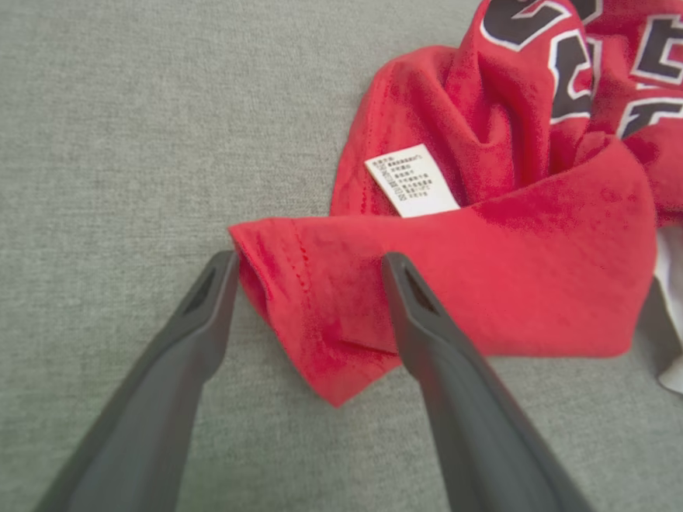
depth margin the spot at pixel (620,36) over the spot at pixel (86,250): 57mm
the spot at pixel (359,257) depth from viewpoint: 112mm
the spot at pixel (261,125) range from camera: 150mm
